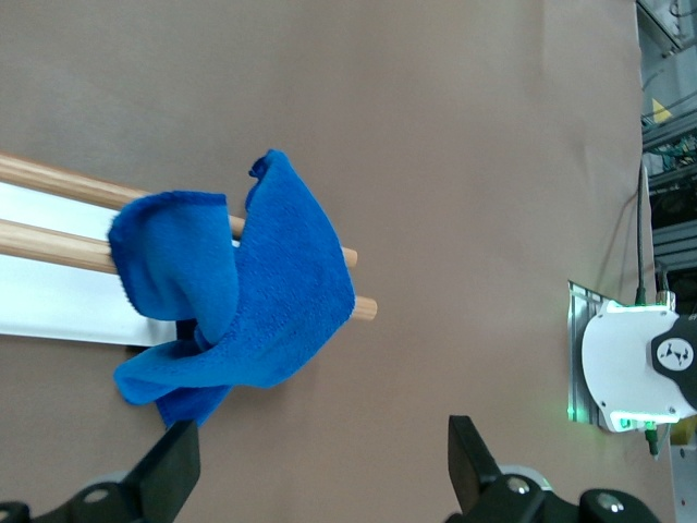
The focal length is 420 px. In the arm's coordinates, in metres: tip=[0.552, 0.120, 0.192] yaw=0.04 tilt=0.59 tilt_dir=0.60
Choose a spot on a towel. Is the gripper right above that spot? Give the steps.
Towel: pixel (267, 300)
Going straight down, the gripper lands at: (219, 393)
Gap right in the image ≈ -0.004 m
Gap up in the image ≈ 0.057 m
Image right, in the arm's axes = (cos(yaw), sin(yaw)) = (cos(0.04), sin(0.04)) = (0.999, 0.040)
Image up, in the arm's axes = (-sin(yaw), cos(yaw)) = (-0.040, 0.999)
Move = gap right · image right + gap up · image up = -0.004 · (0.999, 0.040) + 0.057 · (-0.040, 0.999) = (-0.006, 0.057) m
Target = tip + move = (0.552, 0.120) + (-0.006, 0.057) = (0.546, 0.177) m
Distance to move = √((-0.006)² + 0.057²) = 0.057 m
Lined up (within 0.02 m)? 0.057 ≥ 0.02, so no
